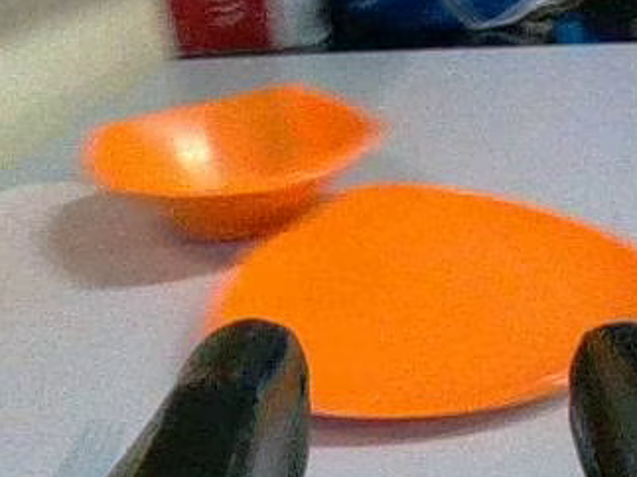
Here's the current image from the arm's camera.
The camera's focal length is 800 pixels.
| farther from viewpoint point <592, 349> vs point <44, 442> | point <44, 442> |
| depth at point <237, 456> | 0.069 meters |
| sensor-to-point <77, 28> distance | 0.868 meters |
| depth of point <239, 178> | 0.585 meters |
| deeper of point <490, 52> and point <328, 231> | point <490, 52> |
